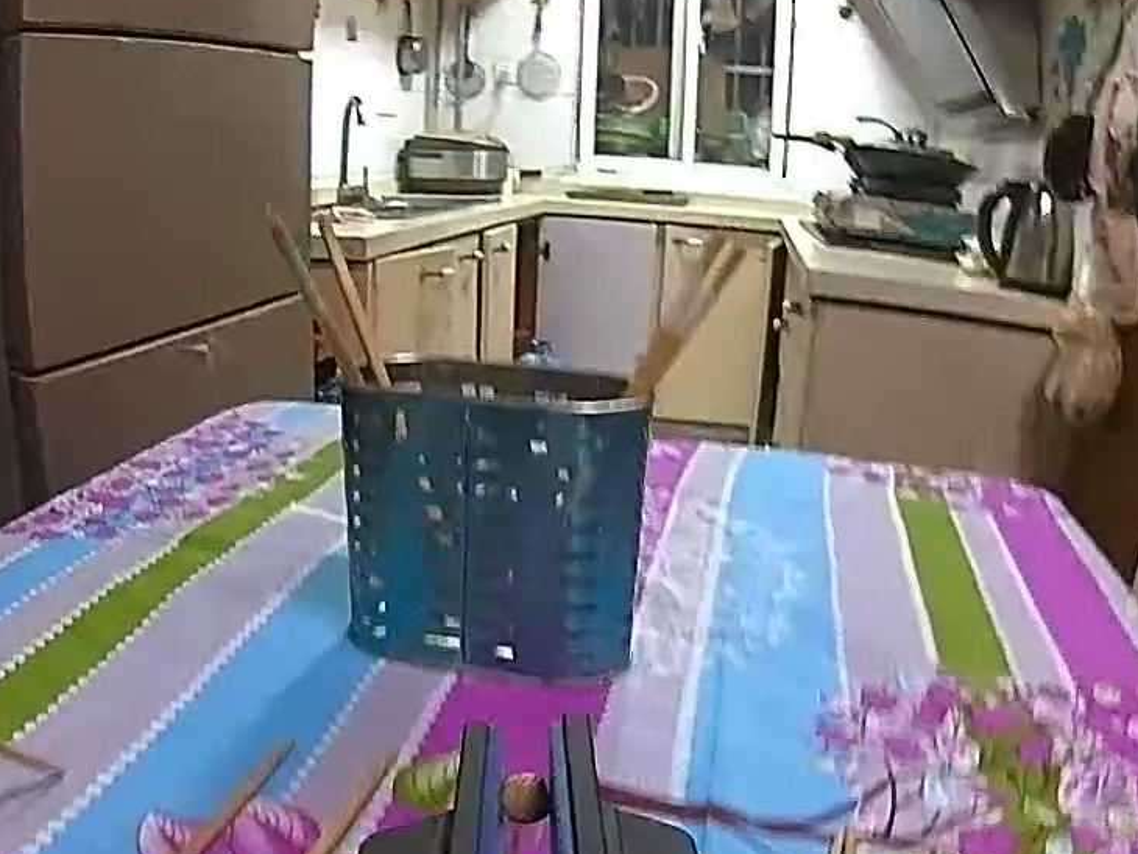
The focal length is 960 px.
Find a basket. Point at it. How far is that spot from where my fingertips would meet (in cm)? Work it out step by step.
Where the fingertips would meet: pixel (525, 757), depth ≈ 12.9 cm
Basket: pixel (501, 480), depth ≈ 44.0 cm
Ahead = object depth − fingertip depth = 44.0 − 12.9 = 31.1 cm
Right of the fingertips ≈ -0.9 cm
Down from the fingertips ≈ -4.2 cm
Distance = √(ahead² + right² + down²) = √(31.1² + (-0.9)² + (-4.2)²) = 31.4 cm
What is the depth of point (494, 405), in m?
0.427
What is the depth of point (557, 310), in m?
3.187
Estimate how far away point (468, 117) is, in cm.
343.9
